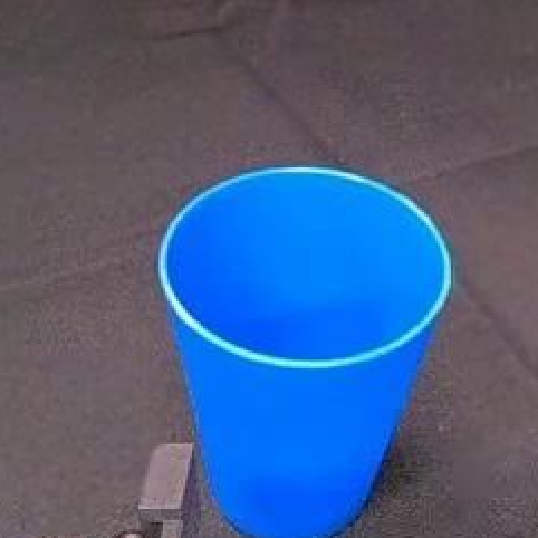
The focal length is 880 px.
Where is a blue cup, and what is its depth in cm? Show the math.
Location: (302, 275)
Endpoints: (281, 169), (362, 508)
Size in pixels = sqrt((362 - 281)^2 + (508 - 169)^2) = 349 px
Physical size ≈ 8.9 cm
Distance = focal length * physical size / size in pixels = 880 * 8.9 / 349 = 22.4 cm
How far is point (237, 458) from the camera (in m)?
0.201
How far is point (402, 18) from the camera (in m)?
0.463
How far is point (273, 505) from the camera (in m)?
0.211
